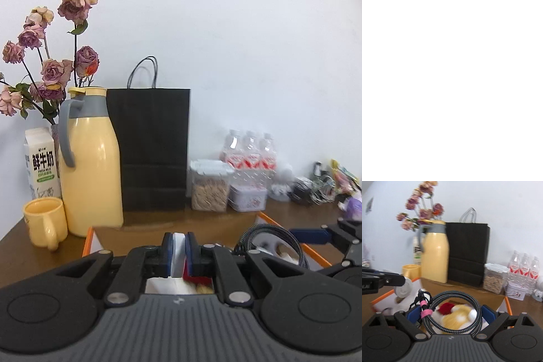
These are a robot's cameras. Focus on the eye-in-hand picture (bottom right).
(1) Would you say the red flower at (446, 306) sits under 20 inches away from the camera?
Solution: yes
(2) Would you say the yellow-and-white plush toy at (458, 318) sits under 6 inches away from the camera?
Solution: no
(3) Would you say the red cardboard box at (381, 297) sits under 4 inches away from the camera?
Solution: no
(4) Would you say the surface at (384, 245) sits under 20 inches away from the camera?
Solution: no
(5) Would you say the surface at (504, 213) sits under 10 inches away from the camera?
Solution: no
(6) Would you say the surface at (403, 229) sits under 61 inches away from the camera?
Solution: yes
